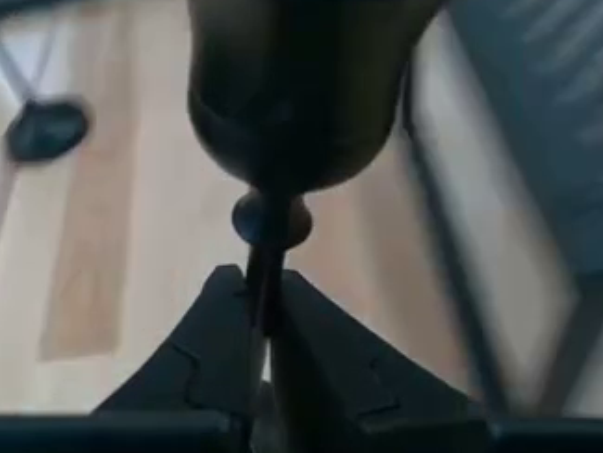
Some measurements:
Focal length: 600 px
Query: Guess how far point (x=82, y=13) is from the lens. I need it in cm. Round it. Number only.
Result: 52
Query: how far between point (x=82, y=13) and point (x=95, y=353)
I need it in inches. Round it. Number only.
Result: 14
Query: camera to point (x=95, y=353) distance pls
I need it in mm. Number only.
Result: 297
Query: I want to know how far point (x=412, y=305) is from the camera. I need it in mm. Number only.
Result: 294
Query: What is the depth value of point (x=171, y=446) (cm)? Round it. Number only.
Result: 3
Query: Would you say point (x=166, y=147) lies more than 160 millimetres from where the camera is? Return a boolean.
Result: True
